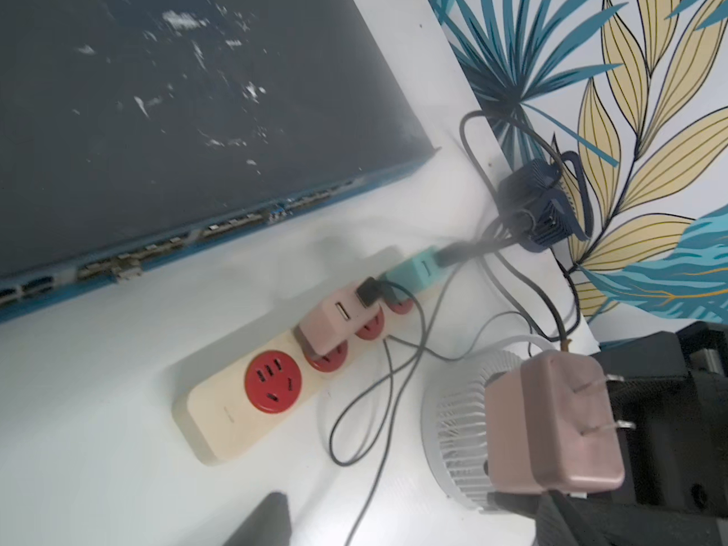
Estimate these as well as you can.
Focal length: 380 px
Question: After mirroring the image top-to-bottom, on which side of the gripper, left or right, would the pink adapter @ x=334, y=327 sit?
Answer: Left.

Question: Tracing a straight line with your finger from the strip toward the teal adapter @ x=416, y=267, do you move left or right?
Answer: Right.

Question: With pixel rows counted downward from the top edge, which has the larger row number, the teal adapter @ x=416, y=267 or the end socket?
Answer: The end socket.

Question: Sweeping the gripper from the image's left edge toward its right edge, which object does it meet first, the pink adapter @ x=334, y=327 or the strip?
Answer: The strip.

Question: Two claims: the teal adapter @ x=416, y=267 is to the left of the end socket, or the teal adapter @ x=416, y=267 is to the right of the end socket, from the camera's view. Which direction appears in the false claim: right or left?
Answer: Left.

Question: Taking the top-left corner as the origin, which would have the maximum y pixel coordinate, the pink adapter @ x=334, y=327 or the strip?
Answer: The strip.

